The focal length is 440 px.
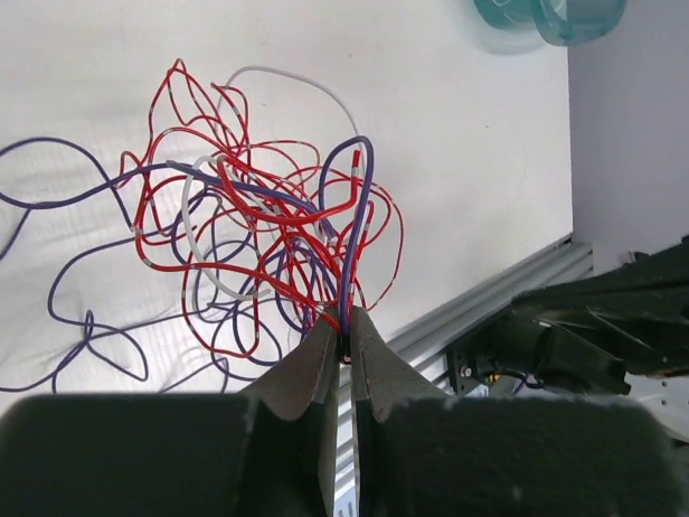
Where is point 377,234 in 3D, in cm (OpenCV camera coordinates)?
(2.8, -2.1, 40.7)

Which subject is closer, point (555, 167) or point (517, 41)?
point (517, 41)

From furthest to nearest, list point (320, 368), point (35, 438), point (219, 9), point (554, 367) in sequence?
point (554, 367), point (219, 9), point (320, 368), point (35, 438)

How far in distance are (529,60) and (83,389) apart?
595 millimetres

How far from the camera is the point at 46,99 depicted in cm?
24.2

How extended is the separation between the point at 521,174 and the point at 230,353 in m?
0.43

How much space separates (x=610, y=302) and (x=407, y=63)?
11.40 inches

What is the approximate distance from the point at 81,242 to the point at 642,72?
2.427ft

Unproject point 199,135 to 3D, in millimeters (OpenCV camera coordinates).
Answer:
(-100, -83, 297)

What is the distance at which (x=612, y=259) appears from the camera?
72.7 centimetres

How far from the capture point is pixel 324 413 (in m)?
0.07

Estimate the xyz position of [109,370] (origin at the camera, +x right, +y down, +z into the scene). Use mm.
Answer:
(-150, 72, 273)

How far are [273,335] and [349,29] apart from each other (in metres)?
0.26

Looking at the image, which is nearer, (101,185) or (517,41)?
(101,185)

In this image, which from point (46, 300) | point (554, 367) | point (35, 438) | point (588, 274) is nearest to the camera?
point (35, 438)

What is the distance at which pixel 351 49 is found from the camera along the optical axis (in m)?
0.37

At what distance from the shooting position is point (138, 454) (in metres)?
0.03

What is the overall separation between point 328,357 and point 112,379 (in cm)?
23.6

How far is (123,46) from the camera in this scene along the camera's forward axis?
0.26 meters

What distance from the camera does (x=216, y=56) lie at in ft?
0.99

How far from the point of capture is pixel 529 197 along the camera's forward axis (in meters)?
0.58

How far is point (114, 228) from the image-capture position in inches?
10.60

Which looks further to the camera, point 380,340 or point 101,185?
point 101,185
